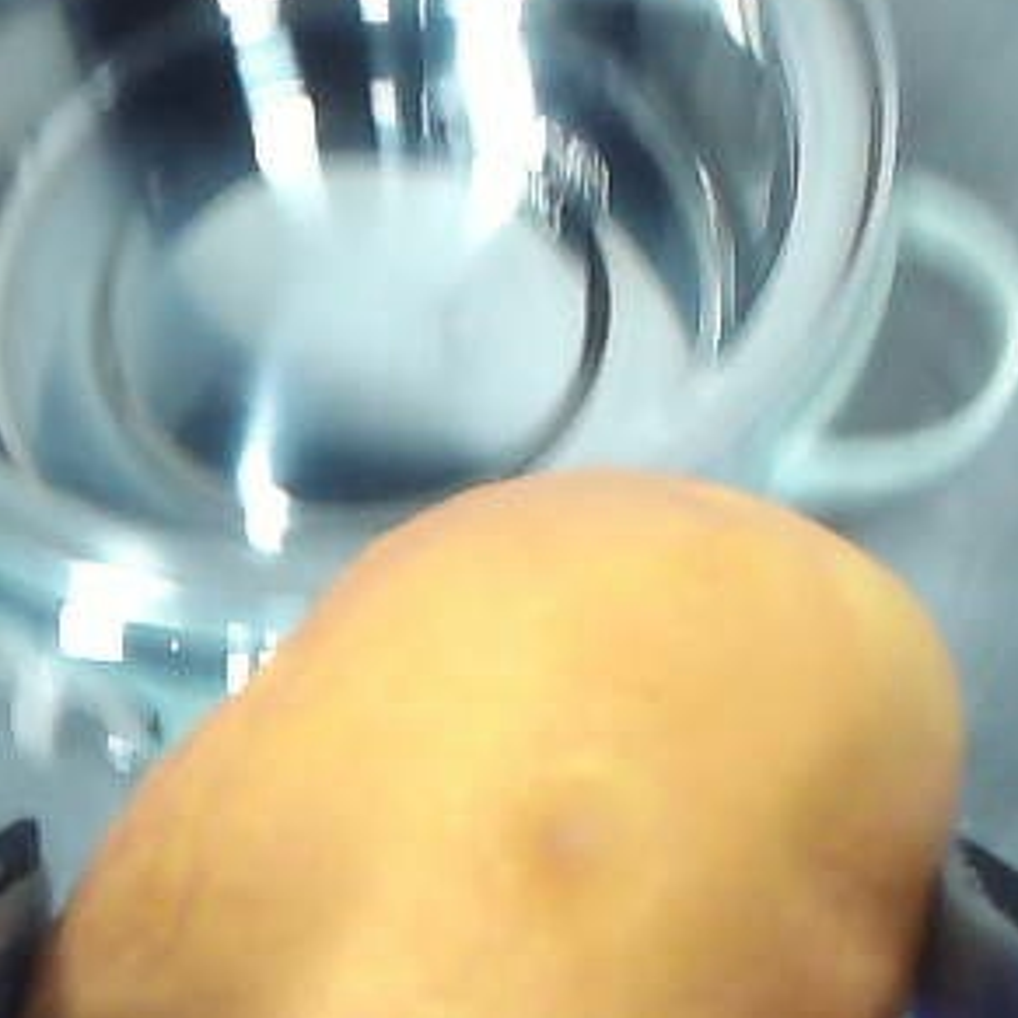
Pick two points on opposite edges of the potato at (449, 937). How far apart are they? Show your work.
Real size ≈ 6.9 cm
Edge pixels: (54, 937), (921, 937)
Size in the image = 921 - 54 = 867 px
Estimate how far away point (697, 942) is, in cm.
10.9
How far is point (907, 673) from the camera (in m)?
0.12
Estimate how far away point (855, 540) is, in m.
0.43
